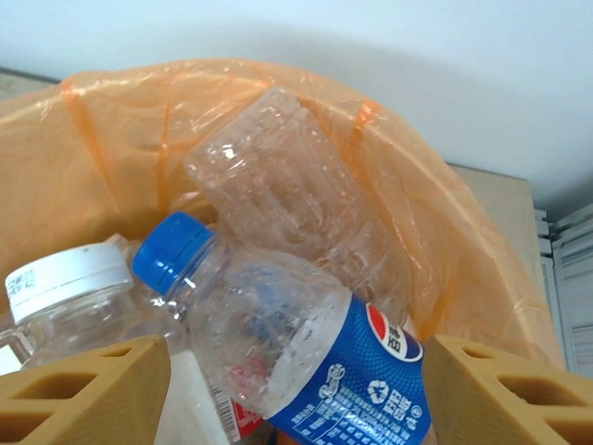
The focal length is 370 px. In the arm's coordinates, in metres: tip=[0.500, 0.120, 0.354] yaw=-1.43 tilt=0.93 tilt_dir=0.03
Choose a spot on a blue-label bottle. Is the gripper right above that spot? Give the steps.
Blue-label bottle: at (315, 352)
Going straight down, the gripper lands at: (285, 361)
Offset right in the image ≈ 0.008 m
Offset up in the image ≈ 0.003 m
Image right, in the arm's axes = (cos(yaw), sin(yaw)) = (cos(-1.43), sin(-1.43)) = (0.140, -0.990)
Image up, in the arm's axes = (-sin(yaw), cos(yaw)) = (0.990, 0.140)
Move = offset right × image right + offset up × image up = 0.008 × (0.140, -0.990) + 0.003 × (0.990, 0.140) = (0.004, -0.007) m
Target = tip + move = (0.500, 0.120) + (0.004, -0.007) = (0.504, 0.113) m
Distance to move = √(0.004² + (-0.007)²) = 0.008 m
Lined up (within 0.02 m)? 0.008 < 0.02, so yes
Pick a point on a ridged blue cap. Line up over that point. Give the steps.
Ridged blue cap: at (171, 252)
Going straight down, the gripper lands at: (285, 361)
Offset right in the image ≈ -0.041 m
Offset up in the image ≈ 0.035 m
Image right, in the arm's axes = (cos(yaw), sin(yaw)) = (cos(-1.43), sin(-1.43)) = (0.140, -0.990)
Image up, in the arm's axes = (-sin(yaw), cos(yaw)) = (0.990, 0.140)
Move = offset right × image right + offset up × image up = -0.041 × (0.140, -0.990) + 0.035 × (0.990, 0.140) = (0.029, 0.045) m
Target = tip + move = (0.500, 0.120) + (0.029, 0.045) = (0.529, 0.165) m
Distance to move = √(0.029² + 0.045²) = 0.054 m
Already lined up (within 0.02 m)? 0.054 ≥ 0.02, so no
